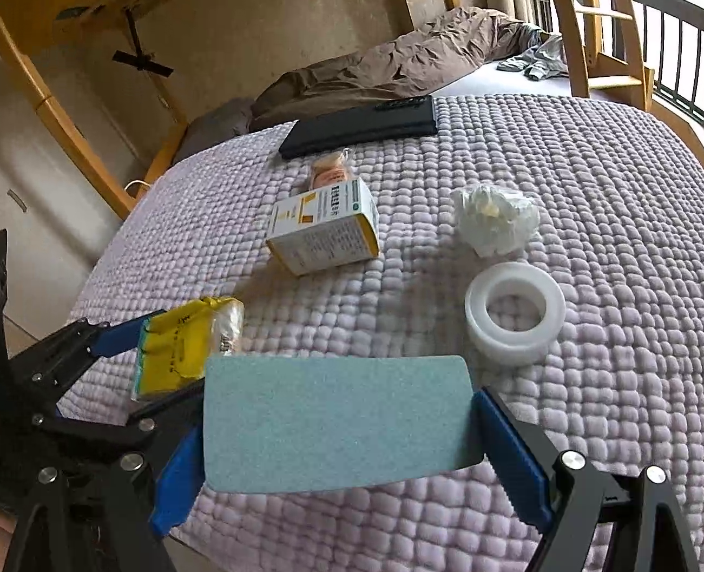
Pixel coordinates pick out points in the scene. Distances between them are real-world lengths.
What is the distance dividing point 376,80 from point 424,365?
63.57 inches

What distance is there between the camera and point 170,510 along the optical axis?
0.193ft

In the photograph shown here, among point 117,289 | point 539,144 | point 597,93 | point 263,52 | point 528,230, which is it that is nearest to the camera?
point 528,230

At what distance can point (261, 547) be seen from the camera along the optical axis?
12.1 cm

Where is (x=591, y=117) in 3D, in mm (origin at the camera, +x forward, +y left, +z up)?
(244, -243, 178)

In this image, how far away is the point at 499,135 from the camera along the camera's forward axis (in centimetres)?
25.7

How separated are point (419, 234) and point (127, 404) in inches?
9.65

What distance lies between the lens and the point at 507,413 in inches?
3.45

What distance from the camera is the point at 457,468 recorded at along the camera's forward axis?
0.295ft

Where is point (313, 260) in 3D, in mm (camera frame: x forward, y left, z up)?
(210, 24, 16)

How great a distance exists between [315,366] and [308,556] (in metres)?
0.10

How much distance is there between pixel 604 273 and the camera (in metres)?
0.15

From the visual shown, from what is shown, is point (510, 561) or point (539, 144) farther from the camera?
point (539, 144)

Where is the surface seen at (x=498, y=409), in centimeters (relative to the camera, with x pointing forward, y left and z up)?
(9.1, -4.6, -3.8)

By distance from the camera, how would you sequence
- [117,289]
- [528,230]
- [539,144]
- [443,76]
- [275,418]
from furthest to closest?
[443,76]
[117,289]
[539,144]
[528,230]
[275,418]

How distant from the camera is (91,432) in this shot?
0.305 ft

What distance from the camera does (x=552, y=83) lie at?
1.09 meters

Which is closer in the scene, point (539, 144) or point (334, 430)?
point (334, 430)

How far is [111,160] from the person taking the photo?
1.67 m

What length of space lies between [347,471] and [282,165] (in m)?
0.31

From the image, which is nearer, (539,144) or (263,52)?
(539,144)

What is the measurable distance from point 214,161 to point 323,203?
0.29 metres
